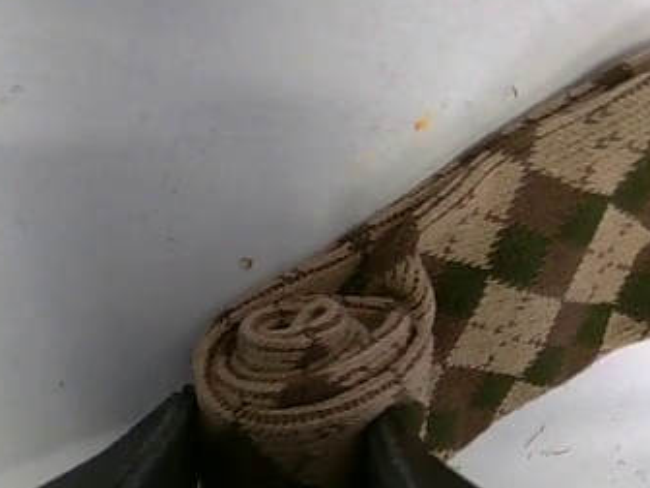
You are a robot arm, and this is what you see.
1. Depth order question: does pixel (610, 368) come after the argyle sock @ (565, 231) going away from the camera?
yep
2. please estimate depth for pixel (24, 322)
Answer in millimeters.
129 mm
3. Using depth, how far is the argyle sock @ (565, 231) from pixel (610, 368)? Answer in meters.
0.08 m
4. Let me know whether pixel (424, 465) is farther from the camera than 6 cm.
yep
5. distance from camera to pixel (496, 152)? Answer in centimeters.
16 cm
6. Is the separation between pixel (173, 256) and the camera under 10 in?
yep
